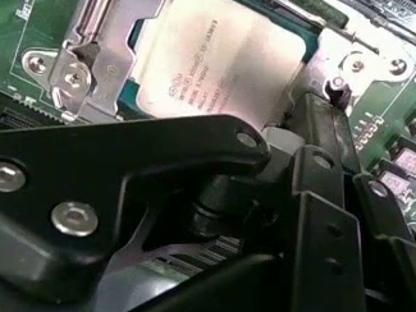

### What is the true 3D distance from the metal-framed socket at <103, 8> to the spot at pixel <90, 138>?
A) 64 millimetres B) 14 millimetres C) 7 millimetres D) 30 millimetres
A) 64 millimetres

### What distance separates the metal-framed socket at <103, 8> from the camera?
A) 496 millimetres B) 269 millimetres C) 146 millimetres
C) 146 millimetres

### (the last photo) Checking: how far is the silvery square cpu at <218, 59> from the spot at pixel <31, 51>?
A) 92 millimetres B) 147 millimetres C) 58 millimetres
C) 58 millimetres

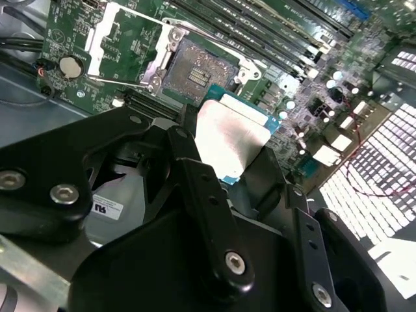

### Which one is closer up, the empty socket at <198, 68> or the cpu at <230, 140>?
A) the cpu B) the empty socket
A) the cpu

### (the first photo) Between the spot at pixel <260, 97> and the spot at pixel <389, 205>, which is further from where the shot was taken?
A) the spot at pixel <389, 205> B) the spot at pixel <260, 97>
B) the spot at pixel <260, 97>

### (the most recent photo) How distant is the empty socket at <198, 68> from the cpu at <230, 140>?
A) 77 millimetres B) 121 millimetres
B) 121 millimetres

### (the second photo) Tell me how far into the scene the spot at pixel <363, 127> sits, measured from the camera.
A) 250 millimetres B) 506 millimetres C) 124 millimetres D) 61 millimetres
A) 250 millimetres

